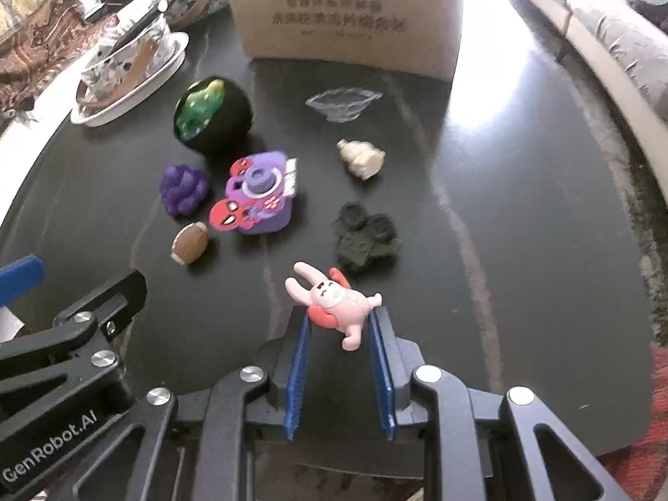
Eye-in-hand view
[request] If this photo were flipped upside down, would the beige figurine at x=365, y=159 appear above the pink toy at x=335, y=305?
[reply] No
[request] Does the beige figurine miss out on being the less distant of it and the pink toy at x=335, y=305 from the lens?
[reply] Yes
[request] Lowering the maximum range of a depth filter until one of the beige figurine or the pink toy at x=335, y=305 is dropped, which goes first?
[reply] The beige figurine
[request] After a quarter turn clockwise of the image, which of the beige figurine or the pink toy at x=335, y=305 lies closer to the right edge?
[reply] The beige figurine
